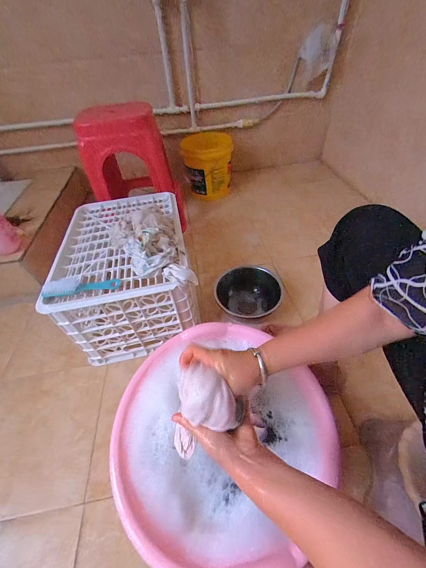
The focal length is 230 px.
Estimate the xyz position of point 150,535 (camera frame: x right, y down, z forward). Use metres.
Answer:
(-0.089, 0.359, 0.334)

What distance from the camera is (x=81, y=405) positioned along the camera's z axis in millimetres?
602

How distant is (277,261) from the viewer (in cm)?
93.6

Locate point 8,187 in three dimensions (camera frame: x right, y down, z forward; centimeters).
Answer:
(-110.0, -52.3, 123.2)

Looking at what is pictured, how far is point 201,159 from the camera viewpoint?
1180 millimetres

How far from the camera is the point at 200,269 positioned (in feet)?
3.041

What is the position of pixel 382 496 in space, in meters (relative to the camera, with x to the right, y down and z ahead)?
(0.302, 0.377, 0.411)

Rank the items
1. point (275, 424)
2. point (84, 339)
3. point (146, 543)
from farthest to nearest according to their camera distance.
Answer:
1. point (84, 339)
2. point (275, 424)
3. point (146, 543)

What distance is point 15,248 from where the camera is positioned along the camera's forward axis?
795 millimetres

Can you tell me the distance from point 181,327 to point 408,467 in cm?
51.4

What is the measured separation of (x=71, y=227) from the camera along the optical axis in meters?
0.725

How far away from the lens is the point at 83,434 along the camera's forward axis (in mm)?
561

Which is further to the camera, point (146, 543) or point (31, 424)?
point (31, 424)

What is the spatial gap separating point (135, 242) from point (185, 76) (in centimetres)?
92.0

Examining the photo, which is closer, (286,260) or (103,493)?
(103,493)

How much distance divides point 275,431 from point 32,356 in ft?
2.396

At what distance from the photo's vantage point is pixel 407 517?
35.7cm

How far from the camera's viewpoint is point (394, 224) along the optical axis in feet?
1.267

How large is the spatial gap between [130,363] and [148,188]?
3.406 ft

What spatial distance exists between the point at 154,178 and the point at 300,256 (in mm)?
896

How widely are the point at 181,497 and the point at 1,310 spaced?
89.5 cm

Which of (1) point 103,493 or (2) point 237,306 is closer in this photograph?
(1) point 103,493

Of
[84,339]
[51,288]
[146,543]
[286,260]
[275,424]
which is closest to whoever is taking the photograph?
[146,543]
